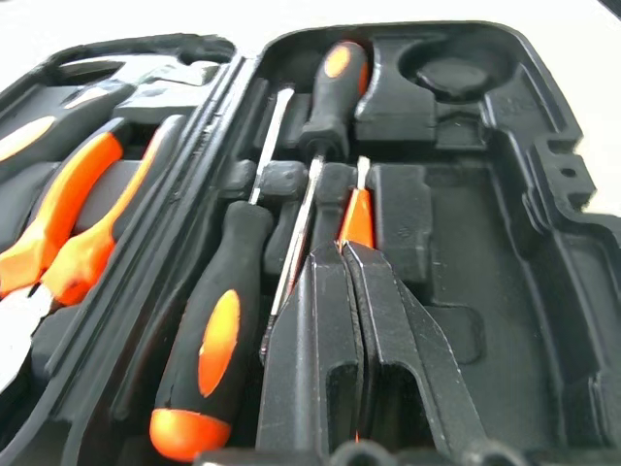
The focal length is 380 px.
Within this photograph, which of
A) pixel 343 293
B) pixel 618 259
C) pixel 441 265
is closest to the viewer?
pixel 343 293

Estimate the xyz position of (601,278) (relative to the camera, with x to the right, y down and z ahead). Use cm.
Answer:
(8.2, 1.2, 10.6)

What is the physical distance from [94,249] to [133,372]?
4.9cm

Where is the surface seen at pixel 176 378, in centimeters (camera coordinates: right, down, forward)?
(-3.6, 3.8, 10.2)

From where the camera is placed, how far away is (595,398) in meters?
0.091

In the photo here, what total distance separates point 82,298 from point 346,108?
0.430ft

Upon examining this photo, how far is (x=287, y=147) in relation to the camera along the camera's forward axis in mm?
169

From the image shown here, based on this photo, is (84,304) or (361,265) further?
(84,304)

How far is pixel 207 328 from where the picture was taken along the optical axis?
109 millimetres

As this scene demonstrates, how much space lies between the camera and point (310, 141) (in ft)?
0.532

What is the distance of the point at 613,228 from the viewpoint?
11.1 cm

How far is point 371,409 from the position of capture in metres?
0.061

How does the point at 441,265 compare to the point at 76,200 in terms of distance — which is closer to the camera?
the point at 441,265

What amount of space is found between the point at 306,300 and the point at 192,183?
0.092 meters

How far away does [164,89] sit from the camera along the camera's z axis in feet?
0.667

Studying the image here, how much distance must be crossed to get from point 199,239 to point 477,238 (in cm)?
10.1

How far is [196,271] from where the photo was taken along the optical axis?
12.9 cm

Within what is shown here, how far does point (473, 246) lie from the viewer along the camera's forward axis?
138 mm

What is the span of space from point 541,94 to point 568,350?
0.364 feet

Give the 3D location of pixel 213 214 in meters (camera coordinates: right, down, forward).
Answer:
(-0.036, -0.008, 0.143)

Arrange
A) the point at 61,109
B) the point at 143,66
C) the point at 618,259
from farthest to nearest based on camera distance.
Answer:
the point at 143,66
the point at 61,109
the point at 618,259

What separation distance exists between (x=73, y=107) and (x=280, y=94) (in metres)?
0.106
